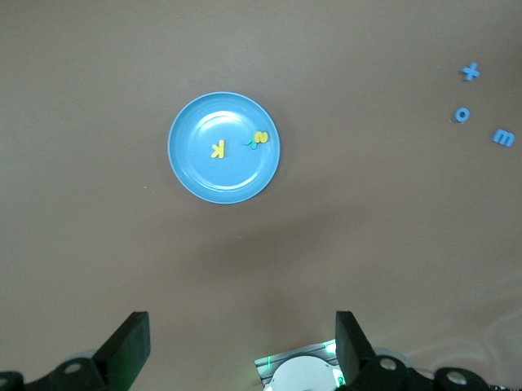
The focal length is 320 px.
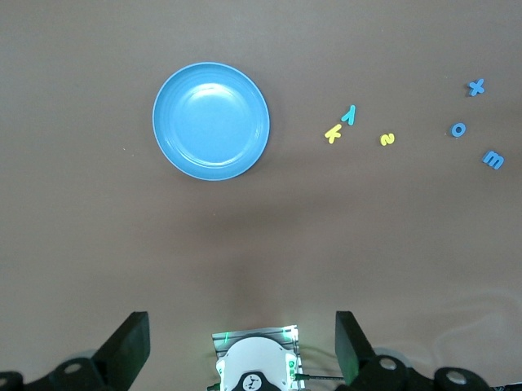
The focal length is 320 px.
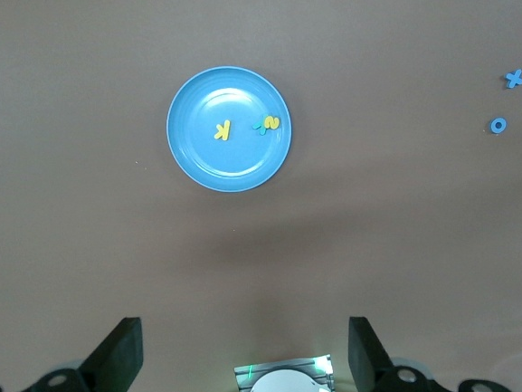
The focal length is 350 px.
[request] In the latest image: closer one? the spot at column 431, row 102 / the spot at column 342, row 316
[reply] spot at column 431, row 102
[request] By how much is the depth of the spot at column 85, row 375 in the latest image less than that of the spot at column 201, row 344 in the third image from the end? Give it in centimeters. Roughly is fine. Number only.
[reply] 56
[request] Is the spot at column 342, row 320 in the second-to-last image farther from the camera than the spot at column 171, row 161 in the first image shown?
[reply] no
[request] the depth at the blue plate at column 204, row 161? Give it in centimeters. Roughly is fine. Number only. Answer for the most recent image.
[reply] 59
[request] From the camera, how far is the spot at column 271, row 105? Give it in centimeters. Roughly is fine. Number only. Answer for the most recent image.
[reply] 56
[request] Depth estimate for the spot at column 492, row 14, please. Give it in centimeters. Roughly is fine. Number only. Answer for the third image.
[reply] 53
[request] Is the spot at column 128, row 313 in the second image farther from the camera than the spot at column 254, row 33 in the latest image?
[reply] yes
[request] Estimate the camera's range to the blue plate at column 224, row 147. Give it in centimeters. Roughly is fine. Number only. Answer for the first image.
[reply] 58
